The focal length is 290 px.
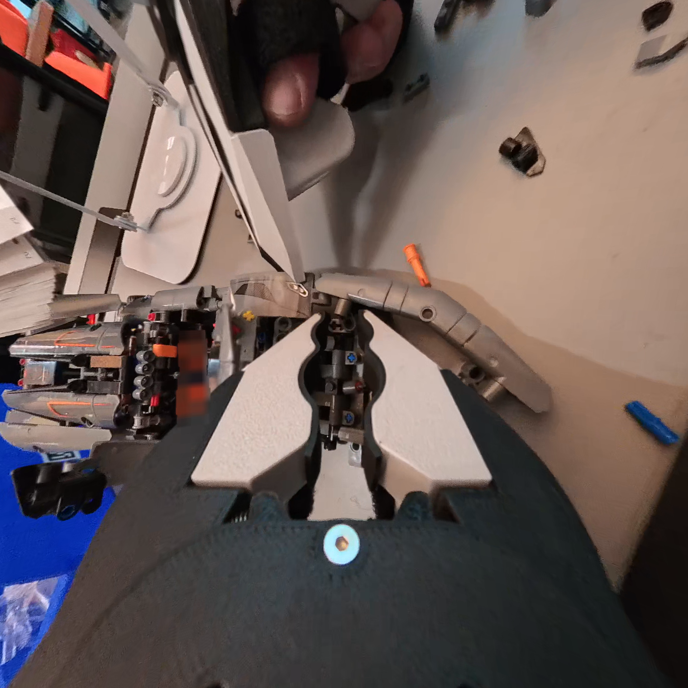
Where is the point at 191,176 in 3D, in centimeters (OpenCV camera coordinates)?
(-15.1, -16.6, 28.6)

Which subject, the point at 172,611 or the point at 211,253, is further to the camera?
the point at 211,253

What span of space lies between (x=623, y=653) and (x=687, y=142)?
16.4 centimetres

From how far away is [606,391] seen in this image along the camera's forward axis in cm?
11.3

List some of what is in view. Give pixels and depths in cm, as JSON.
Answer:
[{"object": "grey Lego car", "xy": [156, 368], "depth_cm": 17.9}, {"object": "pale table", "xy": [521, 223], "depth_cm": 13.5}, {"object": "orange pin", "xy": [417, 262], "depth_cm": 15.4}, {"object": "curved grey wheel-arch panel", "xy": [417, 297], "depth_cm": 12.4}]

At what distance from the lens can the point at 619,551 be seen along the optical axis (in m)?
0.107

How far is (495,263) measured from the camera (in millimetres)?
139

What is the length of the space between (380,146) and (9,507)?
1.348ft

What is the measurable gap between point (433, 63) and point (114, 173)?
443mm

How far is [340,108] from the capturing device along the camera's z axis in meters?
0.128

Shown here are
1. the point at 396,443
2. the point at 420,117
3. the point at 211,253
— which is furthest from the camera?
the point at 211,253

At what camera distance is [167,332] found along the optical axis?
185mm

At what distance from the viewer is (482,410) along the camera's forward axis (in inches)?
3.15

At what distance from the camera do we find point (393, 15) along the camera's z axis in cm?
13.6

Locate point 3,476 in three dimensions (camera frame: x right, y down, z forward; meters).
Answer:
(-0.313, 0.122, 0.265)

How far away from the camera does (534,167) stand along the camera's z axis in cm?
13.3

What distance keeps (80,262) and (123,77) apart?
0.903 ft

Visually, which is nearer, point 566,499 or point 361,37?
point 566,499
